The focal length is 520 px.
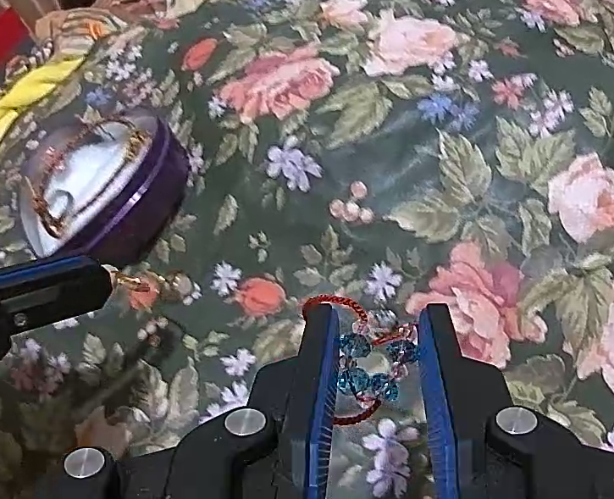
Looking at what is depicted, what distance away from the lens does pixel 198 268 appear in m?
0.249

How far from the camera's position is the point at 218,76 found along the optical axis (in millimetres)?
289

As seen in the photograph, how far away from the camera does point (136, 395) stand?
21.3cm

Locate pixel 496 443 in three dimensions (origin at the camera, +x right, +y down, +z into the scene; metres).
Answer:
(0.029, 0.031, 0.075)

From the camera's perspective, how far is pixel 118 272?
26.0 cm

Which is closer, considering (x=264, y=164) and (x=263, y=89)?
(x=264, y=164)

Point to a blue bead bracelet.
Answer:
(373, 366)

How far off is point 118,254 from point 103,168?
53 millimetres

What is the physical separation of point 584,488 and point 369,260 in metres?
0.158

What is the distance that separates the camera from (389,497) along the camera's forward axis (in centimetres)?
16.1

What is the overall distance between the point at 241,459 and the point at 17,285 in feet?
0.408

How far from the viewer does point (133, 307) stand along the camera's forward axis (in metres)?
0.244

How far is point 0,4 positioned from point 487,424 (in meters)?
1.978

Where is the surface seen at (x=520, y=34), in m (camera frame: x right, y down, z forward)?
(0.123, -0.124, 0.267)

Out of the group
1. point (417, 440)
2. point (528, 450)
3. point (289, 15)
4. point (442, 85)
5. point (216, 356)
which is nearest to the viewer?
point (528, 450)

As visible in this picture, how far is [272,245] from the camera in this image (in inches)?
9.31

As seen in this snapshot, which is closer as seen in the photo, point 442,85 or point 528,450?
point 528,450

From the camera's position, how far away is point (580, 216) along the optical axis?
0.180 meters
